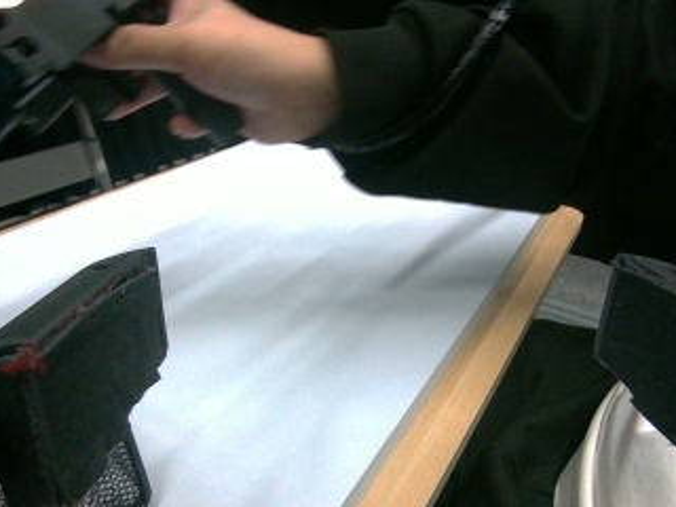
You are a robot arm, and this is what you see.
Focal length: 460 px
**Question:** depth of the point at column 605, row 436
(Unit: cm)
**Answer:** roughly 24.8 cm

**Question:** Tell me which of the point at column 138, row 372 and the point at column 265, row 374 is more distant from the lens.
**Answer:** the point at column 265, row 374

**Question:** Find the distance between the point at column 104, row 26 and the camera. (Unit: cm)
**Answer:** roughly 22.1 cm

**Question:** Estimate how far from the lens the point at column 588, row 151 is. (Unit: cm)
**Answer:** roughly 30.7 cm

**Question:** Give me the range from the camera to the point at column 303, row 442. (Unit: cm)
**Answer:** roughly 25.8 cm

